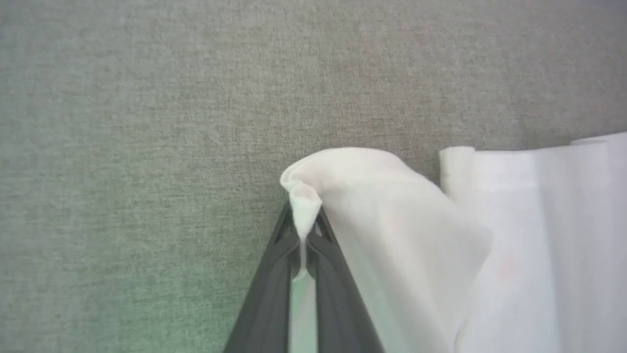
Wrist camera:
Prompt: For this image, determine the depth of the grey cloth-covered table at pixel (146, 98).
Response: About 3.4 inches.

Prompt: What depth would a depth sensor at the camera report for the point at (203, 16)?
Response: About 3.7 inches.

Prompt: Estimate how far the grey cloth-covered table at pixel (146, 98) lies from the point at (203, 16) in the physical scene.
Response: About 1.6 inches.

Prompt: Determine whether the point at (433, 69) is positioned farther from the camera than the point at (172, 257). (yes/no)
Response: Yes.

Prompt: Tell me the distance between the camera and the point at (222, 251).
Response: About 3.4 inches.

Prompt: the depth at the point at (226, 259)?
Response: About 3.4 inches.

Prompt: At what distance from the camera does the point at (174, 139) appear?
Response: About 3.4 inches.

